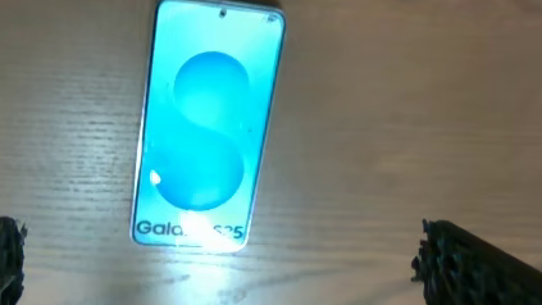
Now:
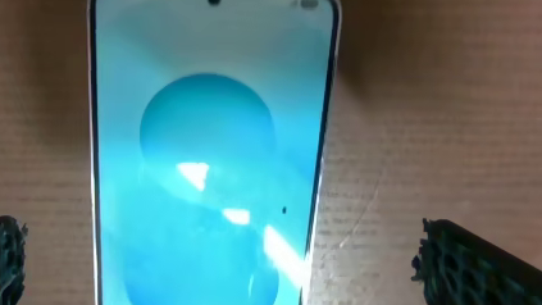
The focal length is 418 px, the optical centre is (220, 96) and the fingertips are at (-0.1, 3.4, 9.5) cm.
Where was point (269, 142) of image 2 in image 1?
[244, 91]
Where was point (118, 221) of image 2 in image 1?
[156, 137]
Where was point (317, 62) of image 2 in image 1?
[272, 50]
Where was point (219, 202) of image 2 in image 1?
[214, 125]
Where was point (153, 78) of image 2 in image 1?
[185, 53]
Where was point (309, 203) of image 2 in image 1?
[263, 127]
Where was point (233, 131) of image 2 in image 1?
[226, 84]
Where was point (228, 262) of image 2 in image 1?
[215, 161]
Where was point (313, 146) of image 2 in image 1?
[267, 96]
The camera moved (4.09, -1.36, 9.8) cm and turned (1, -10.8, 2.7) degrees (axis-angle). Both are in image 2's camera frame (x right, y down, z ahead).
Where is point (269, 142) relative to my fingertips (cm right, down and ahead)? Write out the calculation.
In image 1: (244, 91)
Lens distortion: small
Corrected for the turn = (244, 91) rotated by (-1, 10.8, -2.7) degrees = (325, 95)
Parallax in x = 325 - 269 = 56 px
Pixels from centre = 325 - 220 = 105 px
Depth = (focal length * move right - pixels from centre * move ahead) / parallax = (418 * 4.09 - 105 * 9.8) / 56 = (1709.62 - 1029) / 56 = 680.62 / 56 = 12.2 cm
Right of the camera = (x - centre x) * depth / focal length = (269 - 220) * 12.2 / 418 = 1.4 cm
Down from the camera = (y - centre y) * depth / focal length = (142 - 96) * 12.2 / 418 = 1.3 cm
Offset = (right, down, depth) - fingertips = (1.4, 1.3, 12.2) - (-0.1, 3.4, 9.5) = (1.5, -2.1, 2.7) cm
Between the fingers? no
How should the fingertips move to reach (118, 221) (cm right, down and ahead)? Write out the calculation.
In image 1: (156, 137)
Lens distortion: small
Corrected for the turn = (156, 137) rotated by (-1, 10.8, -2.7) degrees = (237, 145)
Parallax in x = 237 - 118 = 119 px
Pixels from centre = 237 - 220 = 17 px
Depth = (focal length * move right - pixels from centre * move ahead) / parallax = (418 * 4.09 - 17 * 9.8) / 119 = (1709.62 - 166.6) / 119 = 1543.02 / 119 = 13.0 cm
Right of the camera = (x - centre x) * depth / focal length = (118 - 220) * 13.0 / 418 = -3.2 cm
Down from the camera = (y - centre y) * depth / focal length = (221 - 96) * 13.0 / 418 = 3.9 cm
Offset = (right, down, depth) - fingertips = (-3.2, 3.9, 13.0) - (-0.1, 3.4, 9.5) = (-3.1, 0.5, 3.5) cm
Between the fingers? no
